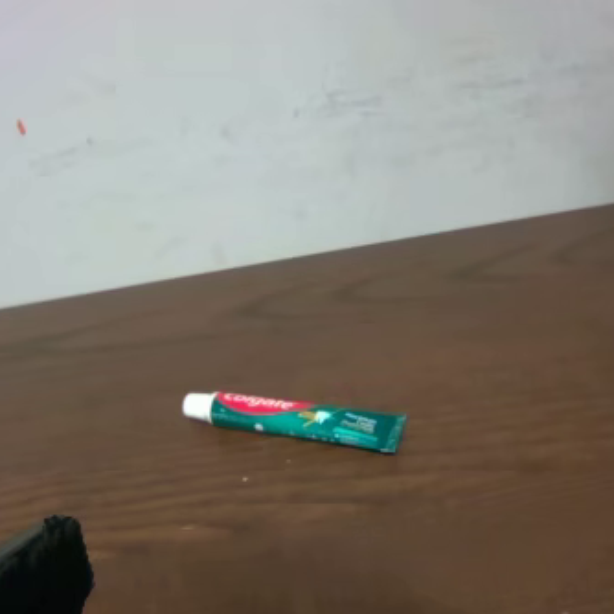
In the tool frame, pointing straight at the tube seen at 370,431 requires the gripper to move down.
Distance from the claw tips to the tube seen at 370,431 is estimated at 26.7 cm.
